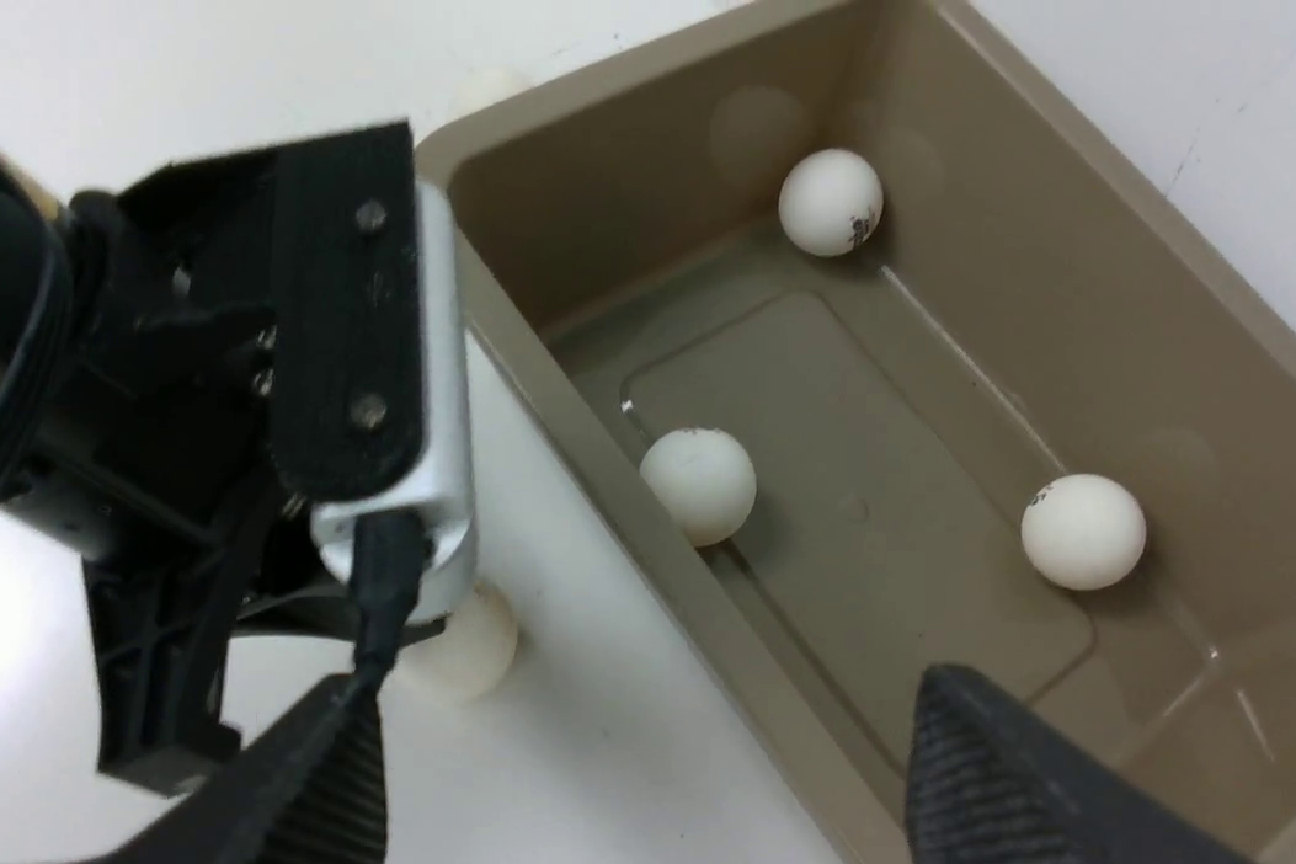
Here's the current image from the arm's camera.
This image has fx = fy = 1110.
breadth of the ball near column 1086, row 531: 3.9cm
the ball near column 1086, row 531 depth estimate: 38.0cm
